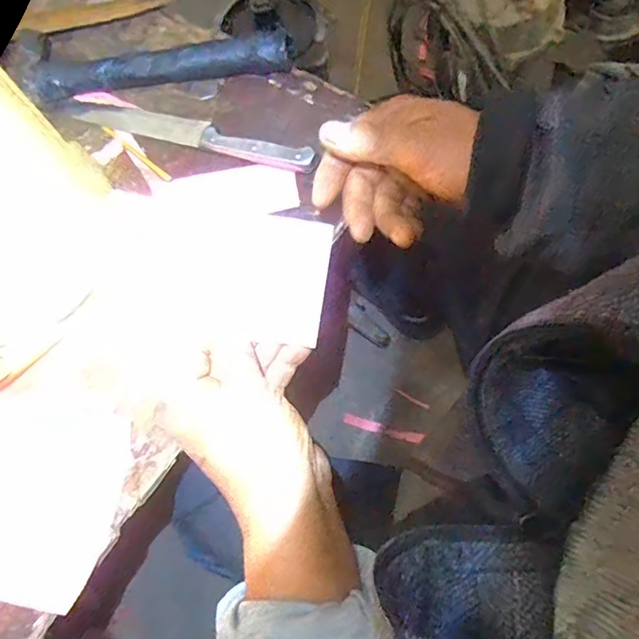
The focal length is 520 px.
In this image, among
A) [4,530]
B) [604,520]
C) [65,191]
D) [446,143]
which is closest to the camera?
[604,520]

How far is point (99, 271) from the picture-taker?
1.560ft

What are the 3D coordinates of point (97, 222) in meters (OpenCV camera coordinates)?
(-0.210, -0.092, 0.491)

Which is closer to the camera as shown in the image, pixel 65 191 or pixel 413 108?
pixel 413 108

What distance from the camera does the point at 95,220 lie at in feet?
1.609

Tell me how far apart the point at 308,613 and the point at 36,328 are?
346mm

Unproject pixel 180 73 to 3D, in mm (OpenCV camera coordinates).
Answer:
(-141, -249, 524)

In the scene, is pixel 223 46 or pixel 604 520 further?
pixel 223 46

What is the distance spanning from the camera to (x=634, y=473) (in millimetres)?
240

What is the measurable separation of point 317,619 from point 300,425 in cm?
9.7

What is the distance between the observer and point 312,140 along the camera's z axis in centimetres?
49.9

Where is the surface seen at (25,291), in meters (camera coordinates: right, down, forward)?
(-0.266, -0.025, 0.469)

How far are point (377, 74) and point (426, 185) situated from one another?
1068mm

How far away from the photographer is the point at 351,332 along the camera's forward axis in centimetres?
104.1

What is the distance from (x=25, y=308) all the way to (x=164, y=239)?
0.136 m

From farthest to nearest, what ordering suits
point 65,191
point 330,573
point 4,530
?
point 65,191, point 4,530, point 330,573

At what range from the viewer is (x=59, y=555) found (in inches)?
15.51

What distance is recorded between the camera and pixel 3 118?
0.476m

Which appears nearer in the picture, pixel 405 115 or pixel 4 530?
pixel 405 115

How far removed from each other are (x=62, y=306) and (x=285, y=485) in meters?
0.298

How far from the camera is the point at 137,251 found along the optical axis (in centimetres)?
48.1

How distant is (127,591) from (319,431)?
447 mm

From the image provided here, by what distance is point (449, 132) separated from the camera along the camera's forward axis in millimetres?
312
